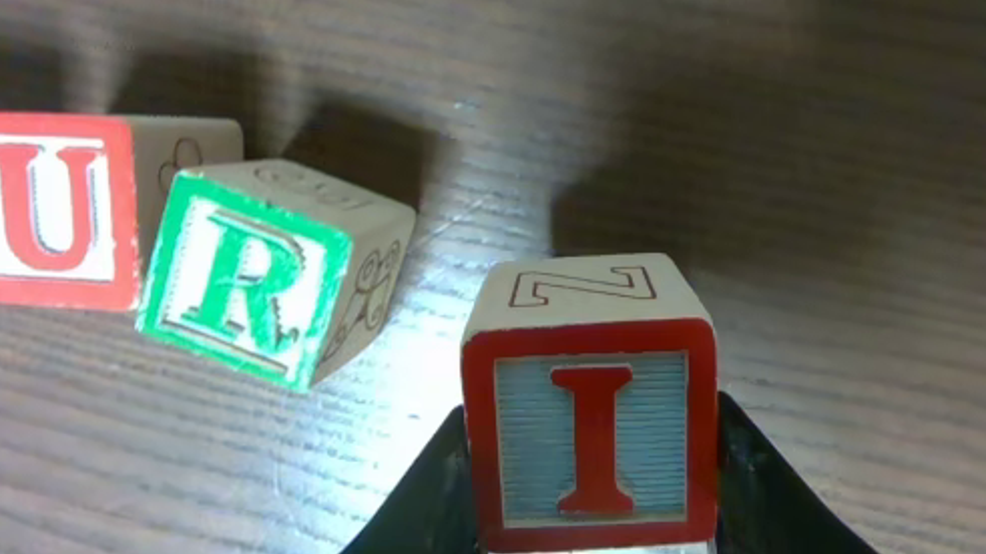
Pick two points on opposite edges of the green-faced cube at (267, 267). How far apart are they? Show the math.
Real size: about 3.9 cm
Edge pixels: (159, 231), (386, 307)
Apparent size = sqrt((386 - 159)^2 + (307 - 231)^2) = 239 px
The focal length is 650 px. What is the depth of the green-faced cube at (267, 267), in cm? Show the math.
Depth = focal length * real size / apparent size = 650 * 3.9 / 239 = 10.6 cm
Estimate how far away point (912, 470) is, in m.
0.126
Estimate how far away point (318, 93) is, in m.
0.125
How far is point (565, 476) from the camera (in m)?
0.080
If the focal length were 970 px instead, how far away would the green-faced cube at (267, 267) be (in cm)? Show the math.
Depth = focal length * real size / apparent size = 970 * 3.9 / 239 = 15.8 cm
